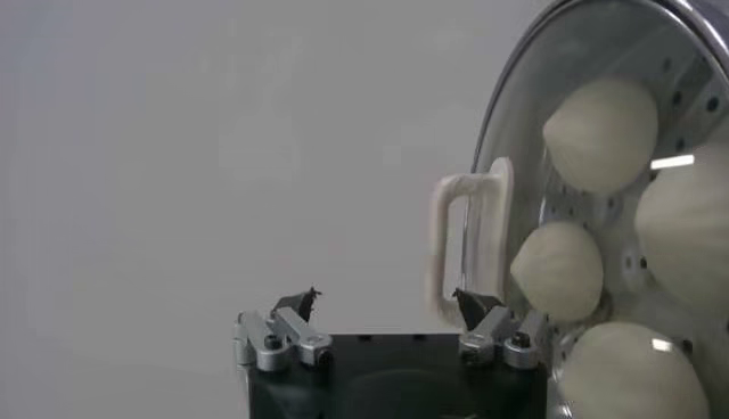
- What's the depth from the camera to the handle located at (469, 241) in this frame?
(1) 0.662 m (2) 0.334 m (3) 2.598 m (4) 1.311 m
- (2) 0.334 m
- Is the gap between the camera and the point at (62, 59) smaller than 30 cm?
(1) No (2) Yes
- (1) No
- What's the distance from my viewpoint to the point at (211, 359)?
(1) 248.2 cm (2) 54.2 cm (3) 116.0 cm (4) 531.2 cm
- (2) 54.2 cm
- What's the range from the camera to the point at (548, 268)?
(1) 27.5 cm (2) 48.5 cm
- (1) 27.5 cm
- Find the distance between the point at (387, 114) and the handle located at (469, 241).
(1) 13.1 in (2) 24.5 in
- (1) 13.1 in
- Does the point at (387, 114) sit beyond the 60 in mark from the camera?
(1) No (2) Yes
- (1) No
